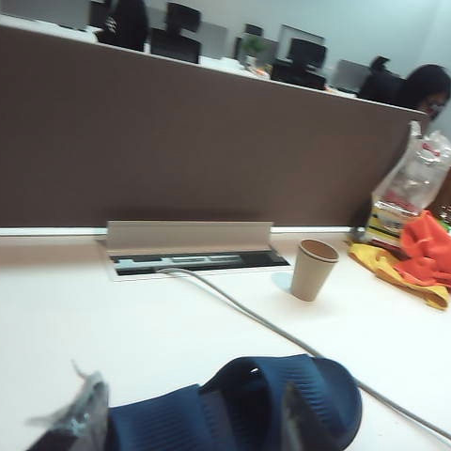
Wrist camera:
If we only count the gripper's forward direction, how far is the slipper at (233, 412) from the fingertips (inches)? A rough figure will do.
=> 10
To point the jaws dead-on at the slipper at (233, 412), how much should they move horizontally and vertically in the gripper's own frame (inches)? A rough figure will do.
=> 0 right, 13 down
